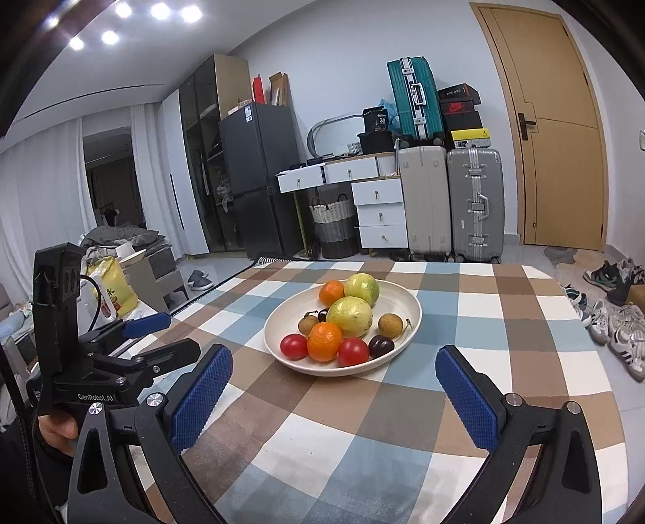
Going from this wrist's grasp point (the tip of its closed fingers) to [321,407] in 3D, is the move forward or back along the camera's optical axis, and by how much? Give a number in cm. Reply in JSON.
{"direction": "forward", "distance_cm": 7.7}

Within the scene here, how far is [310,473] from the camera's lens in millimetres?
144

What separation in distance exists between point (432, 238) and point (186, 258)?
3284 mm

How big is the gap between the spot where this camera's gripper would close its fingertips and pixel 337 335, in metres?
0.119

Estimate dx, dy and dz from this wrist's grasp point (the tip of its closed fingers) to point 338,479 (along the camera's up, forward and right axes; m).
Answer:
(-0.109, 0.008, 0.001)

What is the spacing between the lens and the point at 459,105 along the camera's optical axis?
1.138 meters

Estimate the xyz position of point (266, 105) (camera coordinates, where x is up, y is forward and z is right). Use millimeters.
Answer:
(1497, 1691, -589)

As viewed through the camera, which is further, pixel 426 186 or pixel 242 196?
pixel 242 196

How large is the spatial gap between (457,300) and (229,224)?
258.0cm

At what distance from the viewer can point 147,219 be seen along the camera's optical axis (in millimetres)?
2619

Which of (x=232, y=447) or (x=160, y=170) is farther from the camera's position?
(x=160, y=170)

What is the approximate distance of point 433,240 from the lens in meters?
1.500

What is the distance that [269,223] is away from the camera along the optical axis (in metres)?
2.061

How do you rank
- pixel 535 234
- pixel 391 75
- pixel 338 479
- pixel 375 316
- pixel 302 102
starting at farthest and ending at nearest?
pixel 302 102 > pixel 535 234 > pixel 391 75 > pixel 375 316 > pixel 338 479

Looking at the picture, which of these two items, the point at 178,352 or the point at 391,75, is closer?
the point at 178,352

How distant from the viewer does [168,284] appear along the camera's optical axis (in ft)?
5.099

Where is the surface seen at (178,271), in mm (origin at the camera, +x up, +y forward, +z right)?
(62, 1641, -1203)

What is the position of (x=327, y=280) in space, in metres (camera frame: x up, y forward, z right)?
(-0.002, 0.471, -0.013)

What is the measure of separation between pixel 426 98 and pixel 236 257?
2399 millimetres

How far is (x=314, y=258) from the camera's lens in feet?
6.479

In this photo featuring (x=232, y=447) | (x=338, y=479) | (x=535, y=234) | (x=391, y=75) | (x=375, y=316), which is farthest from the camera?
(x=535, y=234)

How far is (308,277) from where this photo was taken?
1.633 ft

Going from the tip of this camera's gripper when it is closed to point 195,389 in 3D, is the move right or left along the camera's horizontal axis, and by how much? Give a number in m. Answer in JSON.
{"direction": "left", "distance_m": 0.051}

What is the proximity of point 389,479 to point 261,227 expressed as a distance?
86.81 inches

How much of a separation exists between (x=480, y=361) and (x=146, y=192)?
3798 mm

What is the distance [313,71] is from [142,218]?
297.6 cm

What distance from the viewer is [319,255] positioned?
206.5 cm
